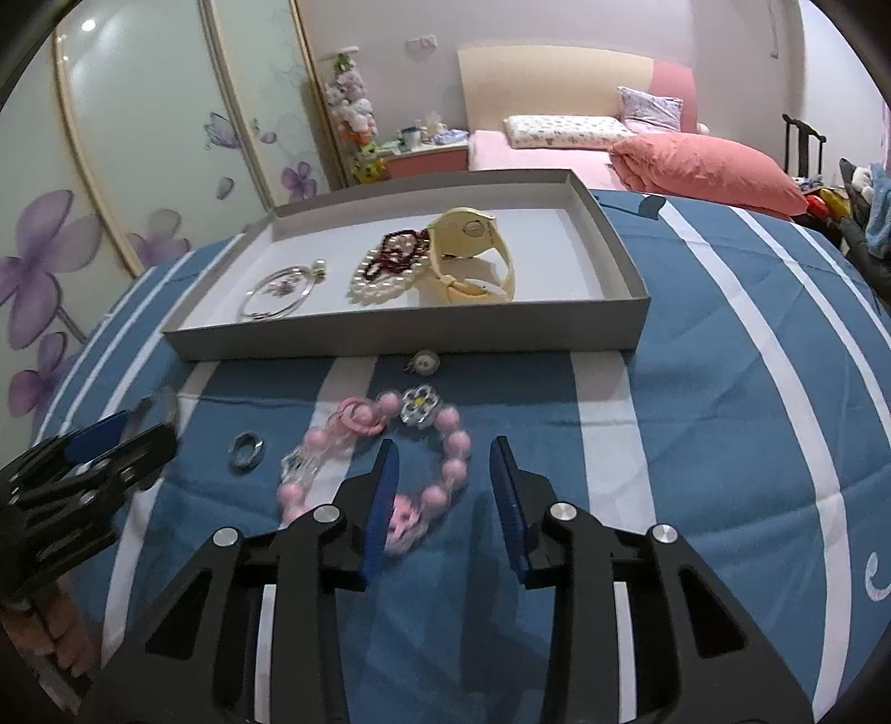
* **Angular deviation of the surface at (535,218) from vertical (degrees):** 89
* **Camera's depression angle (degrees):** 47
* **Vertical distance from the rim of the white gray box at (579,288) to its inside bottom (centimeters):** 3.3
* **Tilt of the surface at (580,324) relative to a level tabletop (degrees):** 89
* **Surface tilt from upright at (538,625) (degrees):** 90
